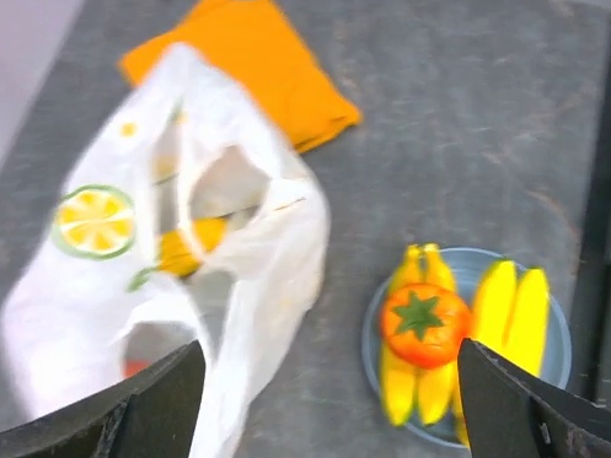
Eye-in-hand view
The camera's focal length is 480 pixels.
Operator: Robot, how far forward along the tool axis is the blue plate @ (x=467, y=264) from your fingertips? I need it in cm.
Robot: Roughly 26.7 centimetres.
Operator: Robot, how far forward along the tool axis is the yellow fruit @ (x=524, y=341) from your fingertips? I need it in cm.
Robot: Roughly 16.5 centimetres.
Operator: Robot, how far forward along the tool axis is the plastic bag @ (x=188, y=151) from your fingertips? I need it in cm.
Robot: Roughly 27.6 centimetres.
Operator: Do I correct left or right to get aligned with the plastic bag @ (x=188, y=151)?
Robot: Left, judging by the image.
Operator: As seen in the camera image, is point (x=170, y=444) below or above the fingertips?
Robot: Point (x=170, y=444) appears below the fingertips in the camera image.
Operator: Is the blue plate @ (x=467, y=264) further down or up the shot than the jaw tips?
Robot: In the shot, the blue plate @ (x=467, y=264) appears further up.
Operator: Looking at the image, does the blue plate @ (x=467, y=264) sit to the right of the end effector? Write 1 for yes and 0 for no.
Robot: 1
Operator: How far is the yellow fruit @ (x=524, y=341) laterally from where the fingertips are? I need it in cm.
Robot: Roughly 17.5 centimetres right.
